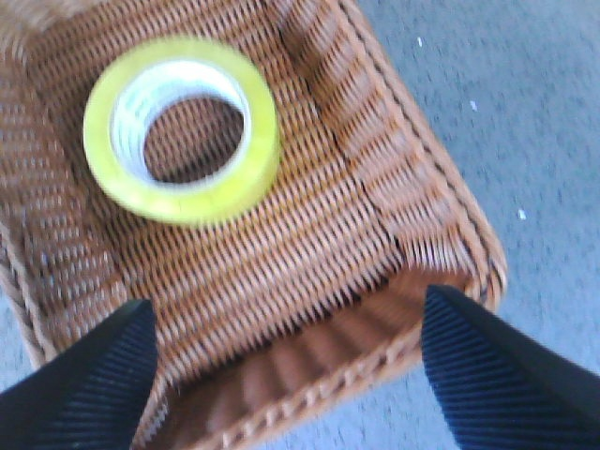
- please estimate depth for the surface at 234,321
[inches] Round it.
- 11 inches or so.
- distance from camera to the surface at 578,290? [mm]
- Approximately 296 millimeters.
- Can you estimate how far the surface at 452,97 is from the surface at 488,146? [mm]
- 43 millimeters or so.
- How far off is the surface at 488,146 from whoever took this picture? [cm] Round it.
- Approximately 31 centimeters.
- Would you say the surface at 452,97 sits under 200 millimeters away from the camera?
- no
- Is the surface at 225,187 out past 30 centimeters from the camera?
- no
